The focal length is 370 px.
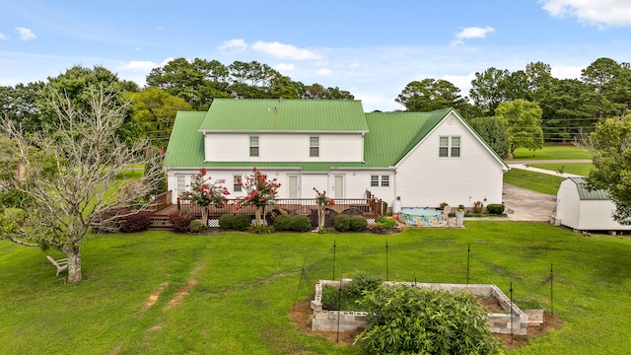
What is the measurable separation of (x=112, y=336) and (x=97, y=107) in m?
8.33

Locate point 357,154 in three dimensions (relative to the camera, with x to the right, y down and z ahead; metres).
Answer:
(3.06, -1.69, 27.17)

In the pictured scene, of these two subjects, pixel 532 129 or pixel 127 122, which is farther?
pixel 532 129

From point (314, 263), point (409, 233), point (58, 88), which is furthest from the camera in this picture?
point (58, 88)

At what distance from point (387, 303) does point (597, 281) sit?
10486 mm

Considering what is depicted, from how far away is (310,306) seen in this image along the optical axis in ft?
39.2

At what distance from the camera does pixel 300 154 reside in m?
27.4

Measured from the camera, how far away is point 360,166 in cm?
2647

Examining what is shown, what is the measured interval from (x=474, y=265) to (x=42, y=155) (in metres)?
17.4

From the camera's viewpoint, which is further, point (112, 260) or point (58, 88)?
point (58, 88)

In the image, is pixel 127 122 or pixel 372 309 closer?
pixel 372 309

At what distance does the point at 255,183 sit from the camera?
71.3ft

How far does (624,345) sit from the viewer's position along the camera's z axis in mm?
9883

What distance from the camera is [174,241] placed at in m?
19.9

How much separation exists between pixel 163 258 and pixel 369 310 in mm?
10824

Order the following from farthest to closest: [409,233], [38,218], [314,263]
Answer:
[409,233] > [314,263] > [38,218]

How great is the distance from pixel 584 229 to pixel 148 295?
23.6 m

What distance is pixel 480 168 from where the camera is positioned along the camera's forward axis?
2628 cm

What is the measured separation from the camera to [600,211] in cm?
2188

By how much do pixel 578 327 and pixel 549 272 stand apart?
4998mm

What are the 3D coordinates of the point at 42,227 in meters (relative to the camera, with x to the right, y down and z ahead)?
(-9.58, 1.75, 13.10)

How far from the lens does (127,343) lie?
9727mm

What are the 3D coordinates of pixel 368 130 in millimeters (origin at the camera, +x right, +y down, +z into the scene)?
(3804, -3377, 26875)
